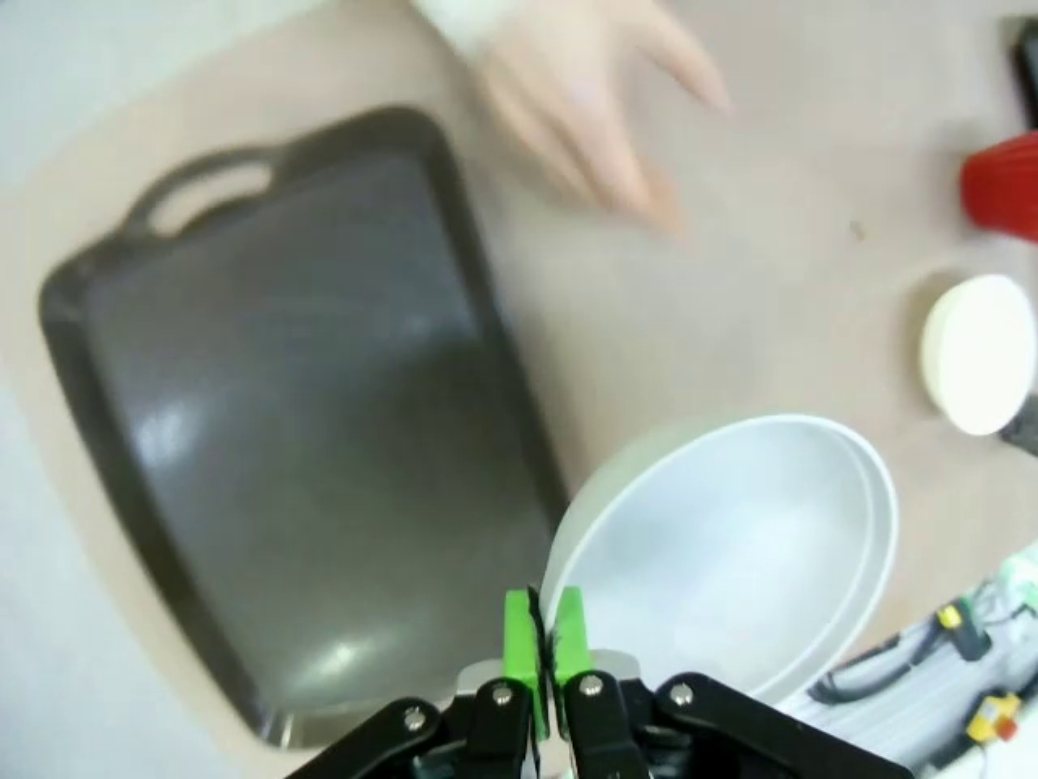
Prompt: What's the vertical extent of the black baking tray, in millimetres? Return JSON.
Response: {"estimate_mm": 21}

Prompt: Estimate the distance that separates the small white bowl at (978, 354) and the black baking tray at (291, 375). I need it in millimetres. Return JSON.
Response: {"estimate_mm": 445}

